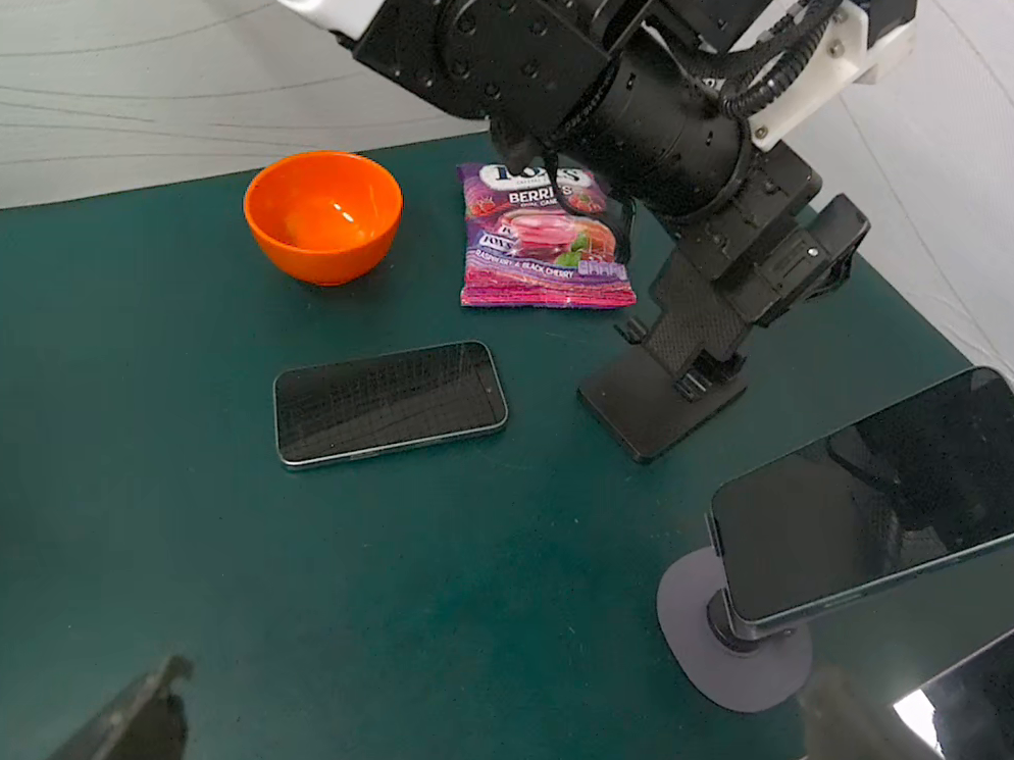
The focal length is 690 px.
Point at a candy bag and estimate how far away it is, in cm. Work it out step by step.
Position in the image: (538, 250)
Opposite edges: (467, 235), (614, 235)
Size in pixels = 614 - 467 = 147 px
Actual size ≈ 11.9 cm
Distance = focal length · actual size / size in pixels = 690 · 11.9 / 147 = 55.9 cm
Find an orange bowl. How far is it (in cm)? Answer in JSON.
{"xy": [320, 203], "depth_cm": 53.8}
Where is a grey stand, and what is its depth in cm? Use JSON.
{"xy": [756, 679], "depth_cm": 36.9}
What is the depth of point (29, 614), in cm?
35.4
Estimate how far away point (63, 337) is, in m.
0.47
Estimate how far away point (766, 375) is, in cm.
51.9
